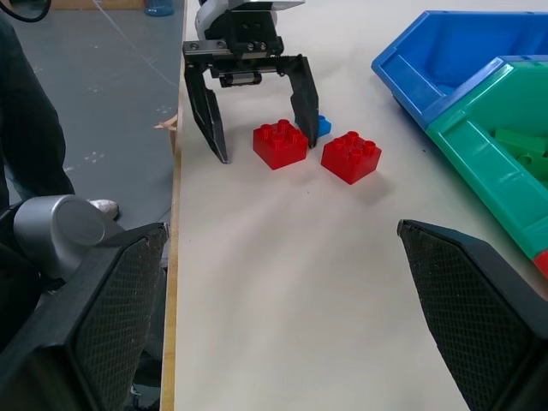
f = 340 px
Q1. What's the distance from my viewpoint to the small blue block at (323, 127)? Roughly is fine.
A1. The estimated depth of the small blue block at (323, 127) from the camera is 28 cm.

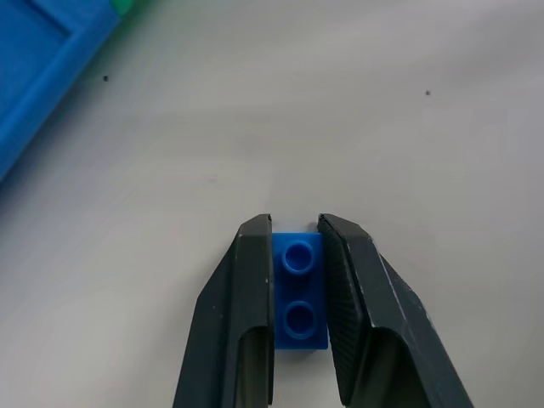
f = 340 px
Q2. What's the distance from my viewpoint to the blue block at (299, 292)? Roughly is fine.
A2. The estimated depth of the blue block at (299, 292) from the camera is 9 cm.

